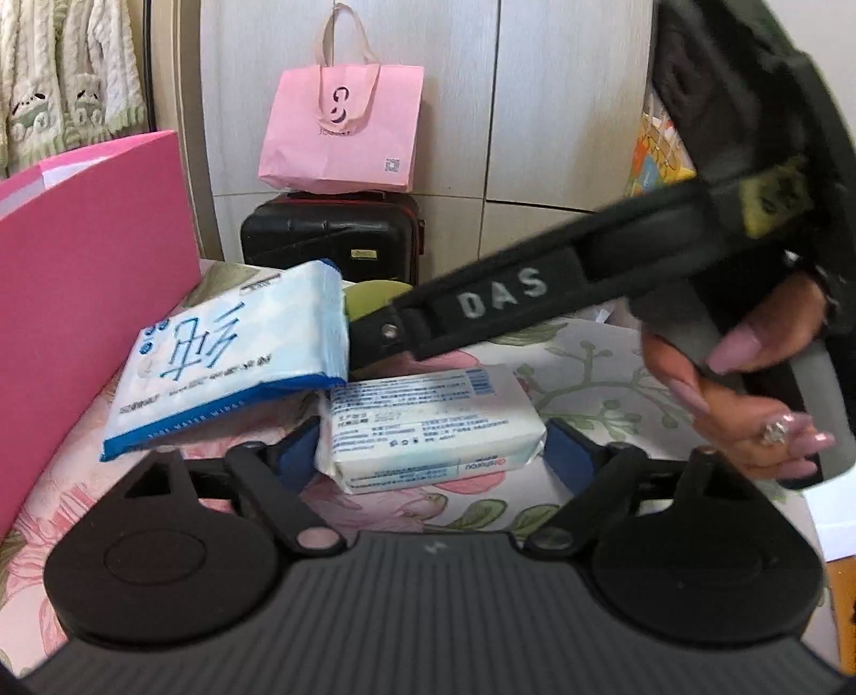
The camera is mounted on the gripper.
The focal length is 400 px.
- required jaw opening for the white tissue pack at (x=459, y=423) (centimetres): 4
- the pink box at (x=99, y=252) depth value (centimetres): 15
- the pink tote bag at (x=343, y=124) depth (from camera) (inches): 27
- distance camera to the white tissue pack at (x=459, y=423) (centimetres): 13
